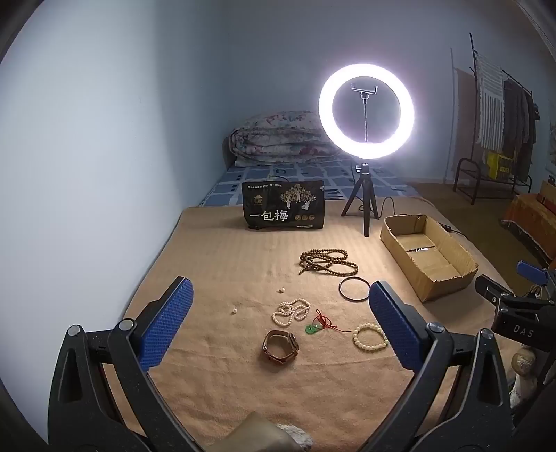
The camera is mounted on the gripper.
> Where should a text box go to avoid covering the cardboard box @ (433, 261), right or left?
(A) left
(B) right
A
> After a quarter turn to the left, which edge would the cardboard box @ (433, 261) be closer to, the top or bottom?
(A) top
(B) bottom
A
